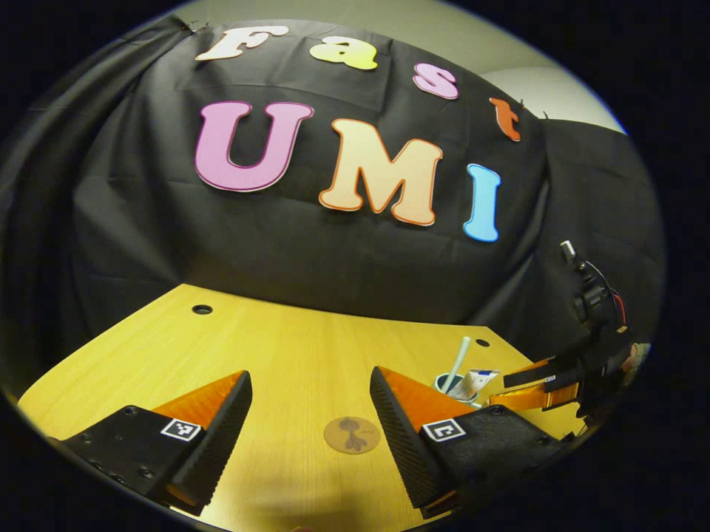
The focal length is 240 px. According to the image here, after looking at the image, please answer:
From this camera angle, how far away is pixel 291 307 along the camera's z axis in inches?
25.94

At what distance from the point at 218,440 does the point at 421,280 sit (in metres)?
0.73

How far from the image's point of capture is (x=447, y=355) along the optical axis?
0.56m

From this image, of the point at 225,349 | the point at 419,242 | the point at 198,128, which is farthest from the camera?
the point at 419,242

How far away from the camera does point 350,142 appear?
0.57 m

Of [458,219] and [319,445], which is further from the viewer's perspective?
[458,219]

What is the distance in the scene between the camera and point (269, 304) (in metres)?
0.64

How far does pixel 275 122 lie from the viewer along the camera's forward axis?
484 millimetres

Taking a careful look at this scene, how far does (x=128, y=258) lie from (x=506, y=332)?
1.40 m

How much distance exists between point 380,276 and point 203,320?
0.50 metres

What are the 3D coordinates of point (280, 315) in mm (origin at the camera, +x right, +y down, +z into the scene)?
(-194, 148, 589)

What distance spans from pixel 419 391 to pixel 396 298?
24.83 inches

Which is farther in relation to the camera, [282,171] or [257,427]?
[282,171]

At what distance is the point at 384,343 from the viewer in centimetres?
56.4

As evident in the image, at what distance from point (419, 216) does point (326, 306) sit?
1.360ft

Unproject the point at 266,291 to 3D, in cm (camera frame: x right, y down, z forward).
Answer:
(-25.0, 8.3, 63.6)

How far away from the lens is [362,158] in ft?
1.95

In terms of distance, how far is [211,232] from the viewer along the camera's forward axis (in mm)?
541

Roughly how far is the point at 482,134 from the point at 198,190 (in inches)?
38.07

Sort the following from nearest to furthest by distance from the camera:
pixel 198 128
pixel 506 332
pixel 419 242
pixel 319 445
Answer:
1. pixel 319 445
2. pixel 198 128
3. pixel 419 242
4. pixel 506 332

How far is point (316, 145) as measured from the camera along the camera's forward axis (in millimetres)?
549

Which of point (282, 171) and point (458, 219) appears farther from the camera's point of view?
point (458, 219)

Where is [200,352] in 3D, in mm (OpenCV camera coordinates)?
(-266, 174, 326)
